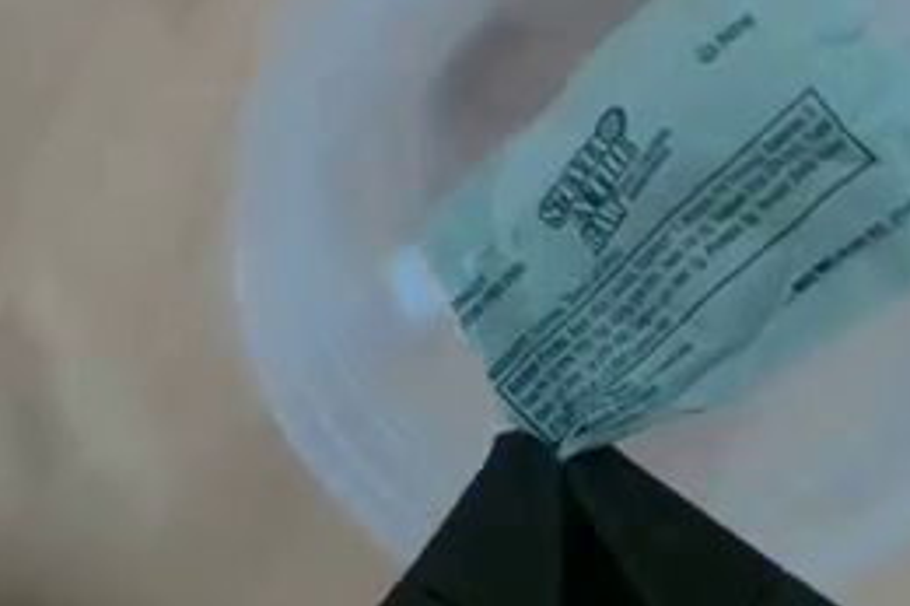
1. what depth is the pale green packet at [750, 176] at
Spell it out.
one hundred five millimetres
2. For a two-finger grasp, how wide is the pale green packet at [750, 176]? Spell it out.
thirty-five millimetres
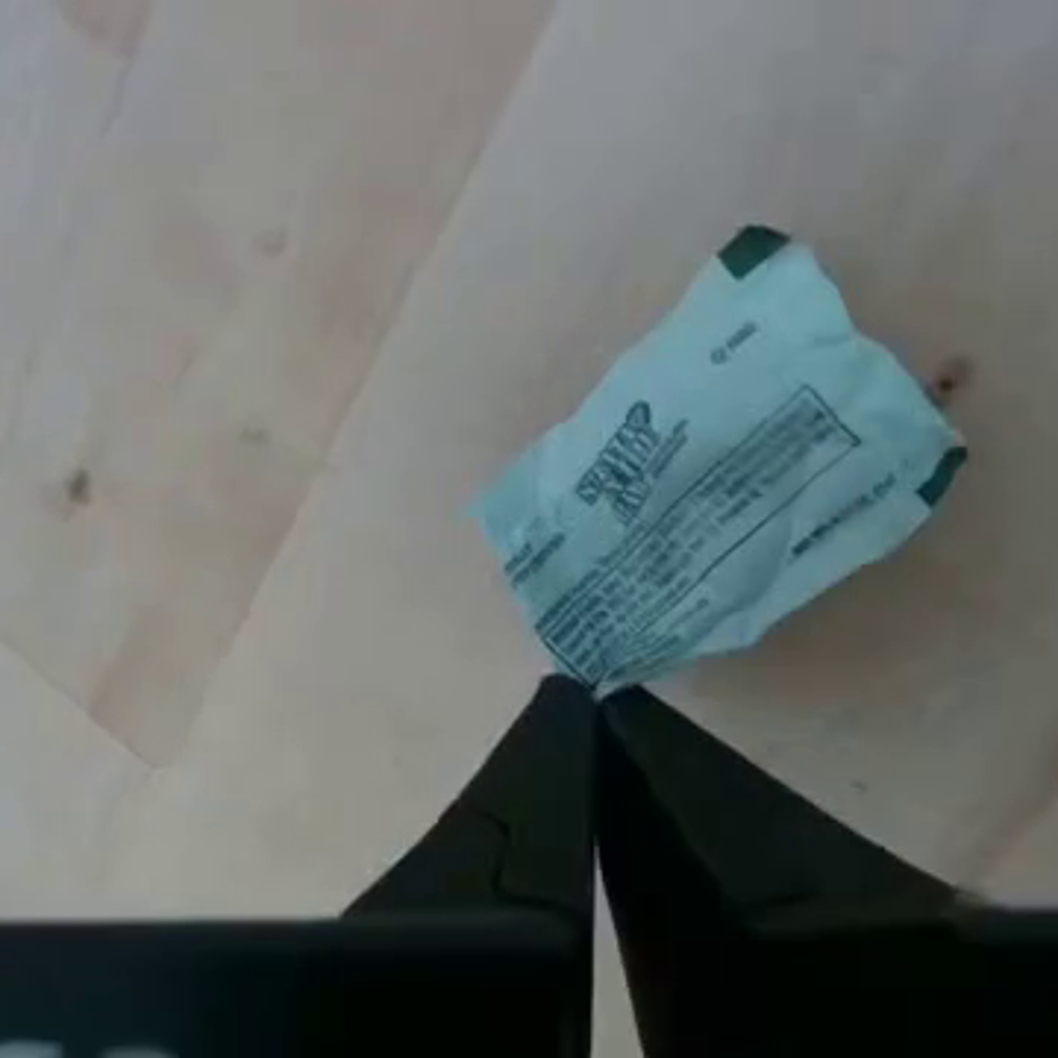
3. what depth is the pale green packet at [750, 465] at
Spell it out.
one hundred two millimetres
